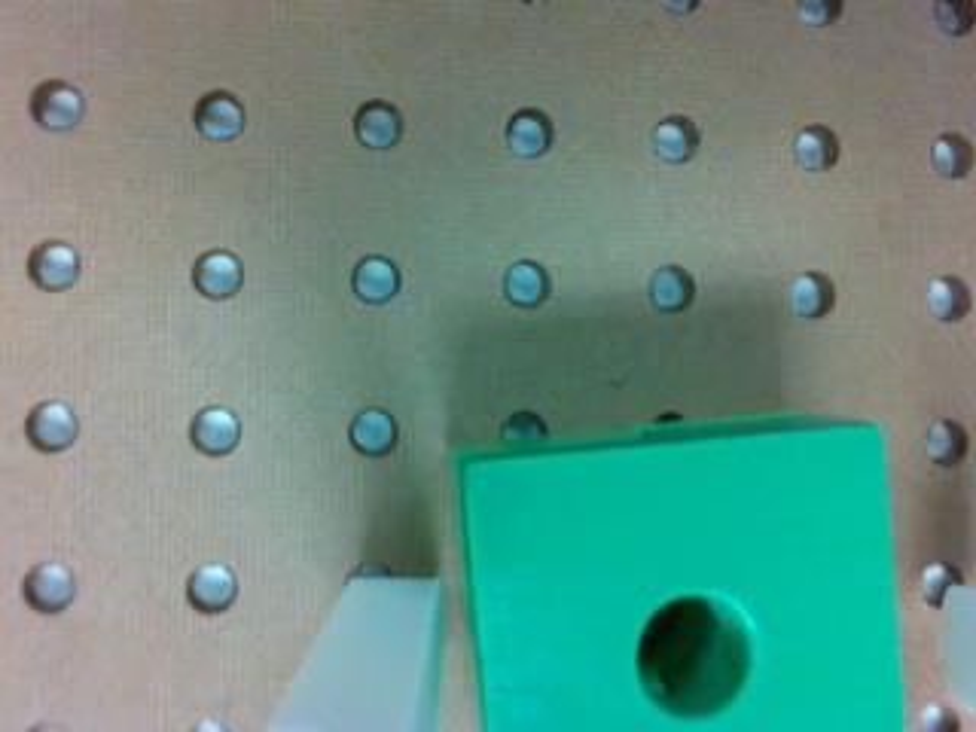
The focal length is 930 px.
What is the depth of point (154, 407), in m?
0.152
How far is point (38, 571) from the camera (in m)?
0.150
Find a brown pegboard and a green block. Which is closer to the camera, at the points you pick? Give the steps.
Brown pegboard: at (129, 507), depth ≈ 15.1 cm
Green block: at (672, 577), depth ≈ 13.0 cm
Depths: 13.0 < 15.1
Closer: green block
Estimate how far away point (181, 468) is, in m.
0.152
